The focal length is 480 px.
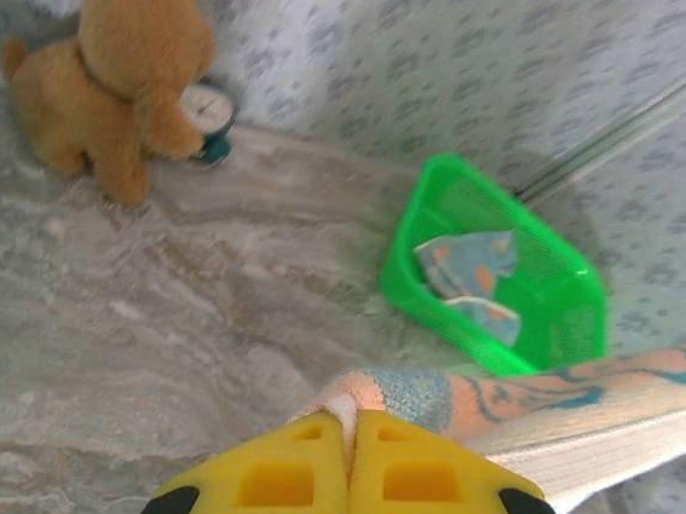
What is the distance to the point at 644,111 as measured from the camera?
763 millimetres

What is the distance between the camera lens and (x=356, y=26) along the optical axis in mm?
558

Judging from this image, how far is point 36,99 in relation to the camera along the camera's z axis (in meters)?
0.454

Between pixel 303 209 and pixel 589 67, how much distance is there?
18.01 inches

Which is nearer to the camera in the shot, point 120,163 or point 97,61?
point 97,61

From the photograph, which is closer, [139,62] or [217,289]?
[139,62]

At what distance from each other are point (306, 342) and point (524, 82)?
0.483m

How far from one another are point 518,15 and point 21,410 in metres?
0.675

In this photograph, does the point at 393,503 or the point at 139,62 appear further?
the point at 139,62

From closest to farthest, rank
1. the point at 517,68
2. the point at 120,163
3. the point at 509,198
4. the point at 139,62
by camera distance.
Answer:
1. the point at 139,62
2. the point at 120,163
3. the point at 517,68
4. the point at 509,198

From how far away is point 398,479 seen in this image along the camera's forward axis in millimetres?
71

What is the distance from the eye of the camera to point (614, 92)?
0.734m

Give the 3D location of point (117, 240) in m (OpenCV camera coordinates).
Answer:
(-0.243, -0.018, 0.510)

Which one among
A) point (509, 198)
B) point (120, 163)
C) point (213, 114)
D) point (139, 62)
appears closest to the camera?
point (139, 62)

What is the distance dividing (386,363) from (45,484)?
384 mm

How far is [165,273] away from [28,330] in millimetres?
138

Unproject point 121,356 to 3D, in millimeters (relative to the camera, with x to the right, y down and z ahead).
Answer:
(-218, 98, 464)

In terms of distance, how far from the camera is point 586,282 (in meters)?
0.764

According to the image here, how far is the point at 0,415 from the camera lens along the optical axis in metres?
0.397

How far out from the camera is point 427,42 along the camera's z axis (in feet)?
1.954

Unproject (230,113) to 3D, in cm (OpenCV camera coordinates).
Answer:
(-14.1, -18.0, 59.3)

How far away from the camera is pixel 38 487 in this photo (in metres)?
0.389

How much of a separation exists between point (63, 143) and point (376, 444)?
51.6 cm
